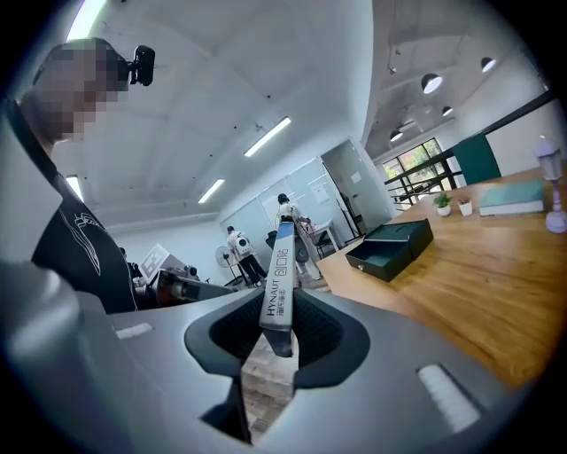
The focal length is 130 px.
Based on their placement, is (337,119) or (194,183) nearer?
(337,119)

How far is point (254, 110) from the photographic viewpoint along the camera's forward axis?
2.440 meters

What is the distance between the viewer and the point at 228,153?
3360 millimetres

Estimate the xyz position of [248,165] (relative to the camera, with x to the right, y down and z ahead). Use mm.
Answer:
(-1140, -1935, 4099)

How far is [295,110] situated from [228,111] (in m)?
1.599

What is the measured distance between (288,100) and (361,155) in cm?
214.6

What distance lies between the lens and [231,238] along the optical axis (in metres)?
3.146

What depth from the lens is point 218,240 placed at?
4.894m

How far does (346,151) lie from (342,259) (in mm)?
3526

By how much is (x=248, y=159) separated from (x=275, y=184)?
1203 millimetres

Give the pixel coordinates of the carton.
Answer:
(280, 271)

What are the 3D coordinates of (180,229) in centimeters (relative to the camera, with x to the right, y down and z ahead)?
(-360.3, 16.4, 401.3)

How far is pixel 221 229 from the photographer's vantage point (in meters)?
5.192

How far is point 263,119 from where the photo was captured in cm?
274.2

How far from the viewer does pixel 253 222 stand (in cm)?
446.1

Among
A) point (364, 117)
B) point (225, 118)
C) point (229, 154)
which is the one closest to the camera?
point (364, 117)

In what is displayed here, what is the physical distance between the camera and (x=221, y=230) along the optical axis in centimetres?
519.7

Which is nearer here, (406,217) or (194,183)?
(406,217)
